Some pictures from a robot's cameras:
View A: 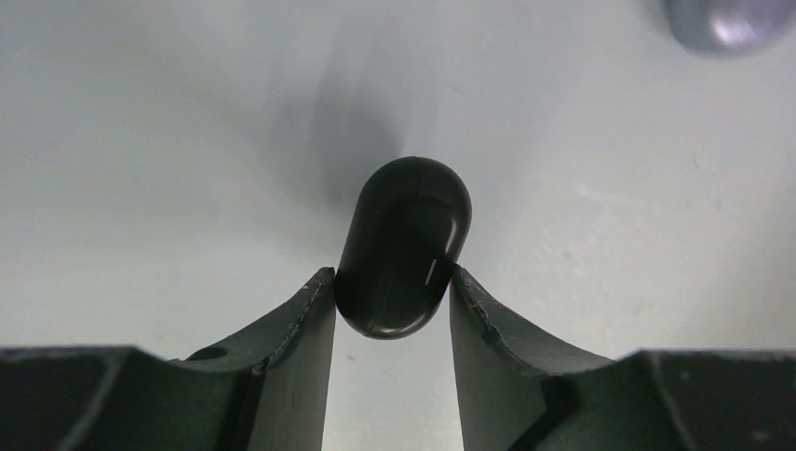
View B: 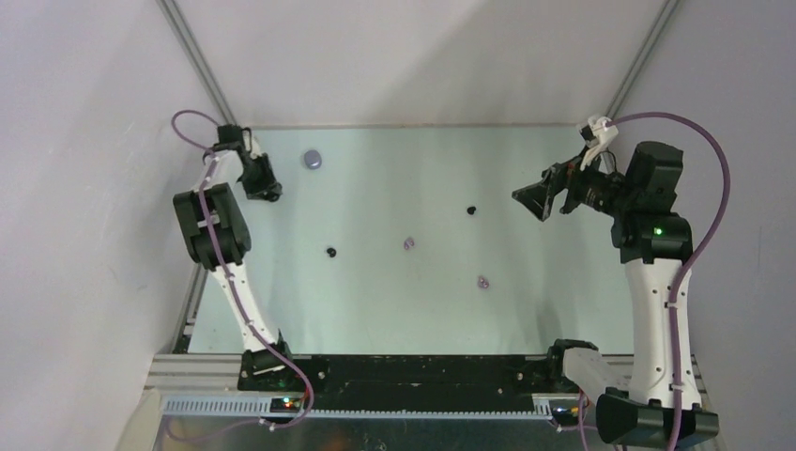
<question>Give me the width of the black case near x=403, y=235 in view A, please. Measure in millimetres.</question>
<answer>37 mm</answer>
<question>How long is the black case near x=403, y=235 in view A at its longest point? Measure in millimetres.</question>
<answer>64 mm</answer>
